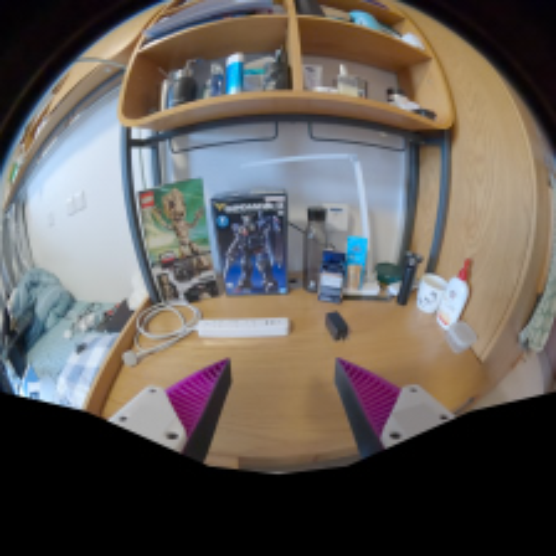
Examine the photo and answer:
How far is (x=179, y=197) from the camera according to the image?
51.6 centimetres

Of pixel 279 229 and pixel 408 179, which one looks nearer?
pixel 279 229

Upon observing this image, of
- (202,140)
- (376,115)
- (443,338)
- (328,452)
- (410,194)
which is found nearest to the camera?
(328,452)

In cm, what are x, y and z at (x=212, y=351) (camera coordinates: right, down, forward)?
(-15.4, 17.2, 47.0)

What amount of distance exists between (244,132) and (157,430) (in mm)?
726

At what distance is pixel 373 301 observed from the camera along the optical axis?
609 mm

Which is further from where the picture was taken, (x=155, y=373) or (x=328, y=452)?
(x=155, y=373)

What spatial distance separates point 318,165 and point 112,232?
2.789ft

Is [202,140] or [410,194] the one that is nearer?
[202,140]

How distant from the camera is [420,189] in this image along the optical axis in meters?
0.590

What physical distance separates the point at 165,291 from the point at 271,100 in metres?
0.598

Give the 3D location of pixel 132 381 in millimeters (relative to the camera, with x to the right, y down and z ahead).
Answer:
(-335, 239, 369)

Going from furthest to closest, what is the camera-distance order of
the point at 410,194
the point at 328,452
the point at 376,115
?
the point at 410,194 → the point at 376,115 → the point at 328,452

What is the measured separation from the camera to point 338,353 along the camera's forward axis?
1.481 ft

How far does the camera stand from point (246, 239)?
0.566 m

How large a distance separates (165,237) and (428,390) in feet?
2.477

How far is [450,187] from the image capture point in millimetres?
429

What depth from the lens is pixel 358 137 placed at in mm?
565

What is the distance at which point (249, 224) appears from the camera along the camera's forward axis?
544mm

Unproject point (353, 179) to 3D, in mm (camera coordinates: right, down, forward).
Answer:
(254, -329, 652)

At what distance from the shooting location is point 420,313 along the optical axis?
21.09 inches

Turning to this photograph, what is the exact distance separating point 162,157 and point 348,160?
633mm

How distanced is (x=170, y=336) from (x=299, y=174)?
2.023 feet
